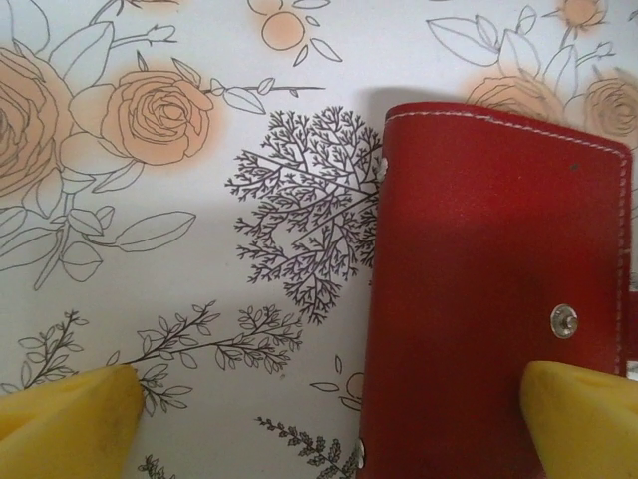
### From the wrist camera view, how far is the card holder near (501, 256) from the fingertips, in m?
0.052 m in a straight line.

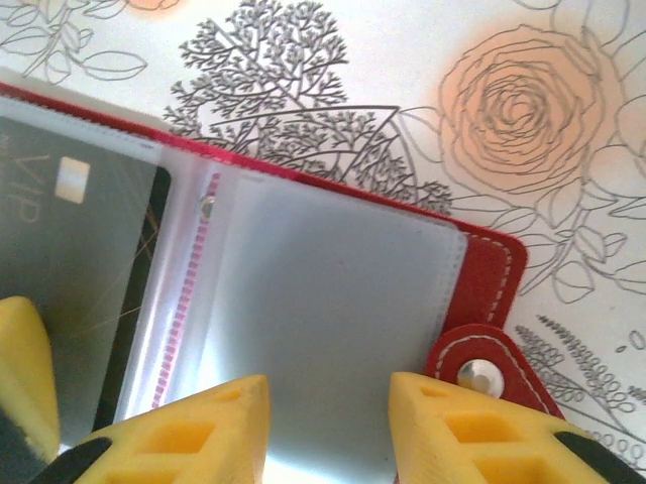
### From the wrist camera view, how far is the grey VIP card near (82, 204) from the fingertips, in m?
0.082 m in a straight line.

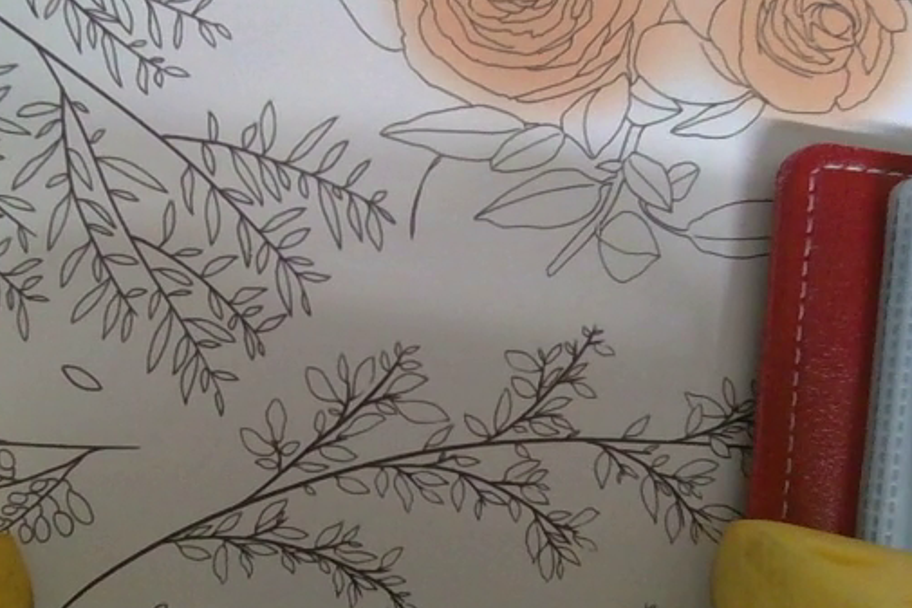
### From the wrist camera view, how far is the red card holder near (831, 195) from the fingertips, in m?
0.080 m in a straight line.

